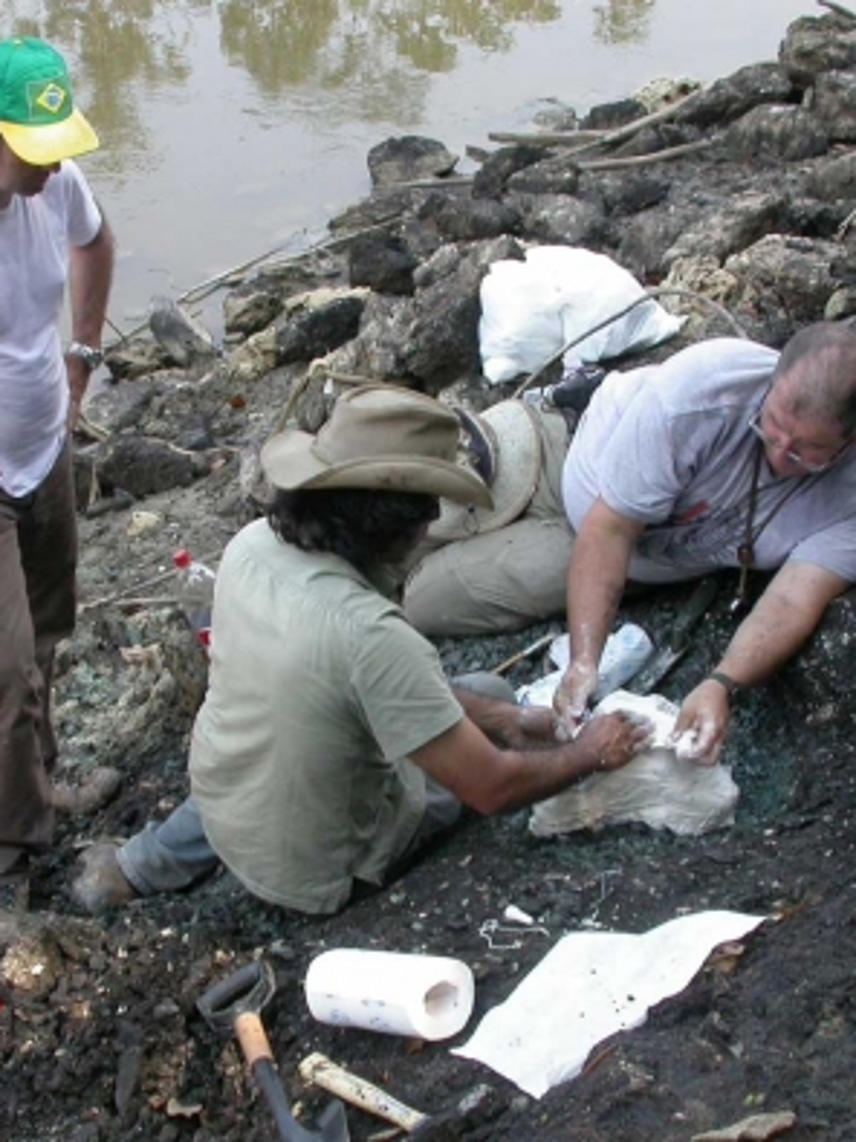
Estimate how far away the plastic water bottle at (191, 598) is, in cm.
584.0
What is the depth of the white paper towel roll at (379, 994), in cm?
345.1
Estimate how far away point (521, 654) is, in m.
5.215
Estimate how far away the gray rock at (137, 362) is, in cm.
960.9
